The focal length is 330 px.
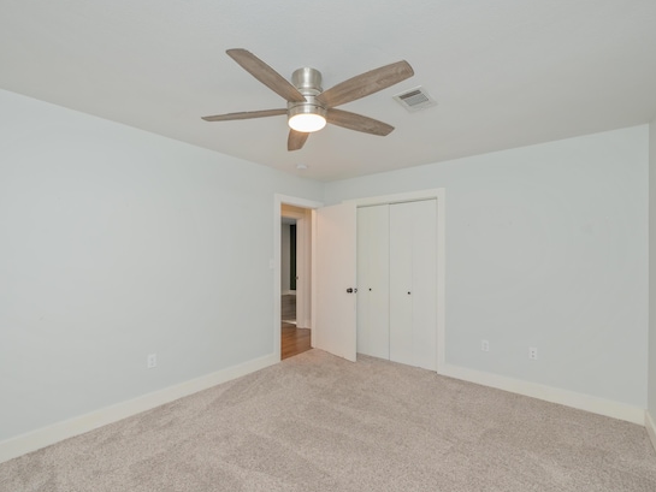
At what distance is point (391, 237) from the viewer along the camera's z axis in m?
4.26

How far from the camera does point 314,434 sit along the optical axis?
8.09ft

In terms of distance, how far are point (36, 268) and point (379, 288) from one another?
347 centimetres

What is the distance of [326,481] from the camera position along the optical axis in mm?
1974

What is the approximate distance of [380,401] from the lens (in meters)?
3.05

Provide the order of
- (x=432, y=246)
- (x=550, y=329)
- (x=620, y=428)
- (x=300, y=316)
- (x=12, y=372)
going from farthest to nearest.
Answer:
(x=300, y=316), (x=432, y=246), (x=550, y=329), (x=620, y=428), (x=12, y=372)

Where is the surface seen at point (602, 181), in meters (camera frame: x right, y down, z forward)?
(2.33, -0.56, 2.92)

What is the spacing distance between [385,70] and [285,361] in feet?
11.6

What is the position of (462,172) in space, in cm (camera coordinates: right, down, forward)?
(145, -80, 364)

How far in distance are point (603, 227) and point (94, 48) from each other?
386 centimetres

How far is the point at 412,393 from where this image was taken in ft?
10.6

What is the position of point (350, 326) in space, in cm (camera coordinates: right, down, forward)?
(28, 102, 423)

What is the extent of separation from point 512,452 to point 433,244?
2.15 m

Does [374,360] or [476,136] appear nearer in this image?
[476,136]

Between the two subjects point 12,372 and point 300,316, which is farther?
point 300,316

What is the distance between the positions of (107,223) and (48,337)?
0.91 m

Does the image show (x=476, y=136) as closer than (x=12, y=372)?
No

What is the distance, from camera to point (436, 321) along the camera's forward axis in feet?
12.7

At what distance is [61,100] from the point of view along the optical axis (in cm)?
222

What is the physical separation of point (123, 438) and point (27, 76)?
2478mm

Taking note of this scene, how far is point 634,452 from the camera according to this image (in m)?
2.35

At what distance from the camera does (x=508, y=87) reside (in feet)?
6.83

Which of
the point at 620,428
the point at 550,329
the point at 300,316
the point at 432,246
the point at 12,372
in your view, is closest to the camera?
the point at 12,372
